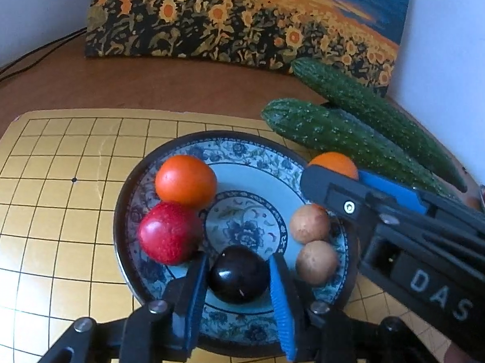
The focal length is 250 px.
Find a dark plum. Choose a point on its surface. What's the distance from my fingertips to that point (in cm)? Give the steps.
Where the fingertips would meet: pixel (236, 260), depth ≈ 13.1 cm
Dark plum: pixel (239, 275), depth ≈ 10.9 cm
Forward = object depth - fingertip depth = 10.9 - 13.1 = -2.2 cm
Right of the fingertips ≈ 0.1 cm
Down from the fingertips ≈ 0.1 cm
Straight-line distance = sqrt(forward^2 + right^2 + down^2) = sqrt((-2.2)^2 + 0.1^2 + 0.1^2) = 2.2 cm
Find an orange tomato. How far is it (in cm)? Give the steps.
Position in the image: (186, 182)
Opposite edges: (156, 172), (216, 189)
Size in pixels = sqrt((216 - 156)^2 + (189 - 172)^2) = 62 px
Physical size ≈ 3.4 cm
Distance = focal length * physical size / size in pixels = 250 * 3.4 / 62 = 13.7 cm
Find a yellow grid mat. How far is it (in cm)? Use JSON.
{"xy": [55, 202], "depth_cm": 12.9}
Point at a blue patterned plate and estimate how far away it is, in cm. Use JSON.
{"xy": [231, 165], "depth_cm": 17.9}
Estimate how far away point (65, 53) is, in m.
0.24
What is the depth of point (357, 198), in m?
0.10
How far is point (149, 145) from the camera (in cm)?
17.7
